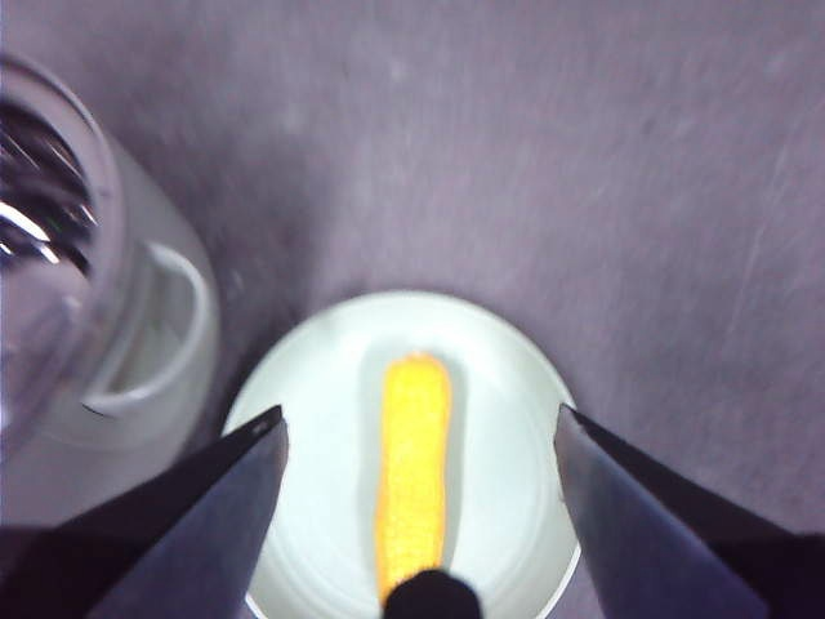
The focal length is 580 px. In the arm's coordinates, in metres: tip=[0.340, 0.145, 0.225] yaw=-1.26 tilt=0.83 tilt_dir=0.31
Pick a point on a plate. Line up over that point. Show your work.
Plate: pixel (511, 547)
Where the gripper would land: (418, 514)
Error right in the picture ≈ 0.051 m
Error up in the picture ≈ -0.012 m
Picture right, in the arm's axes = (cos(yaw), sin(yaw)) = (cos(-1.26), sin(-1.26)) = (0.306, -0.952)
Picture up, in the arm's axes = (-sin(yaw), cos(yaw)) = (0.952, 0.306)
Move = error right × picture right + error up × picture up = 0.051 × (0.306, -0.952) + (-0.012) × (0.952, 0.306) = (0.004, -0.052) m
New position = tip + move = (0.340, 0.145) + (0.004, -0.052) = (0.344, 0.093) m
Length of the move = √(0.004² + (-0.052)²) = 0.052 m
Already lined up (within 0.02 m)? 0.052 ≥ 0.02, so no
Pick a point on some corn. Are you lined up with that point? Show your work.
Corn: pixel (410, 516)
Where the gripper would land: (418, 514)
Error right in the picture ≈ -0.003 m
Error up in the picture ≈ -0.001 m
Picture right, in the arm's axes = (cos(yaw), sin(yaw)) = (cos(-1.26), sin(-1.26)) = (0.306, -0.952)
Picture up, in the arm's axes = (-sin(yaw), cos(yaw)) = (0.952, 0.306)
Move = error right × picture right + error up × picture up = -0.003 × (0.306, -0.952) + (-0.001) × (0.952, 0.306) = (-0.002, 0.003) m
New position = tip + move = (0.340, 0.145) + (-0.002, 0.003) = (0.338, 0.148) m
Length of the move = √((-0.002)² + 0.003²) = 0.004 m
Lined up (within 0.02 m)? 0.004 < 0.02, so yes
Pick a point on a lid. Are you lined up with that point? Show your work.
Lid: pixel (61, 222)
Where the gripper would land: (418, 514)
Error right in the picture ≈ -0.216 m
Error up in the picture ≈ 0.163 m
Picture right, in the arm's axes = (cos(yaw), sin(yaw)) = (cos(-1.26), sin(-1.26)) = (0.306, -0.952)
Picture up, in the arm's axes = (-sin(yaw), cos(yaw)) = (0.952, 0.306)
Move = error right × picture right + error up × picture up = -0.216 × (0.306, -0.952) + 0.163 × (0.952, 0.306) = (0.089, 0.256) m
New position = tip + move = (0.340, 0.145) + (0.089, 0.256) = (0.429, 0.401) m
Length of the move = √(0.089² + 0.256²) = 0.271 m
Lined up (within 0.02 m)? 0.271 ≥ 0.02, so no
